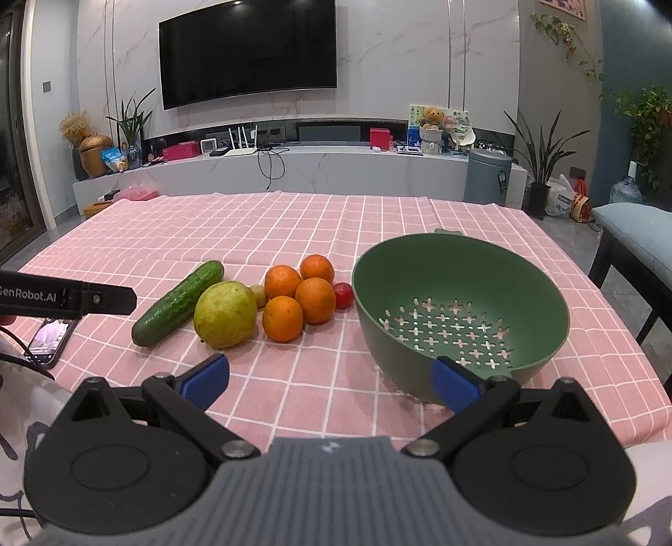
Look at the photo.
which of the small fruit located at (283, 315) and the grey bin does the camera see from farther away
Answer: the grey bin
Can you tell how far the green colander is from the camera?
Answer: 34.3 centimetres
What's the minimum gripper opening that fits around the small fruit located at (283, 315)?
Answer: 4.2 centimetres
